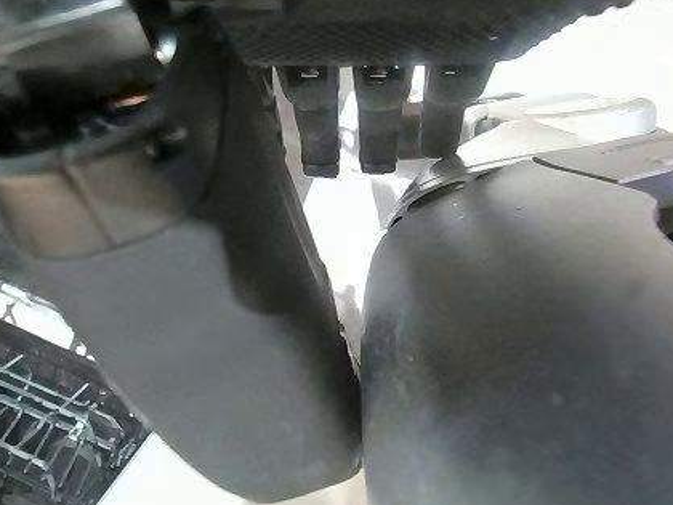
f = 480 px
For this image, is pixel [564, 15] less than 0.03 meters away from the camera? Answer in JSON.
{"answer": false}
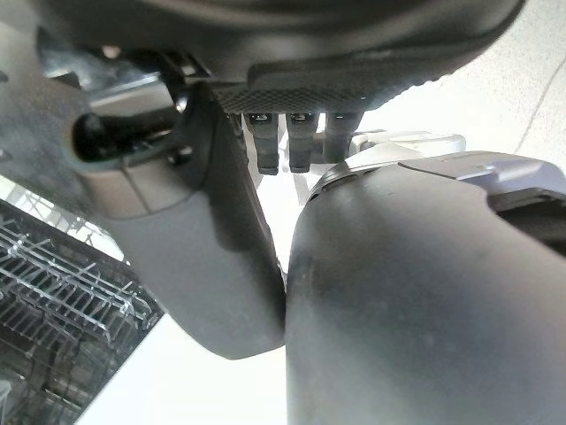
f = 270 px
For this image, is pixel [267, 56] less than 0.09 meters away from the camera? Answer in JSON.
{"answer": true}
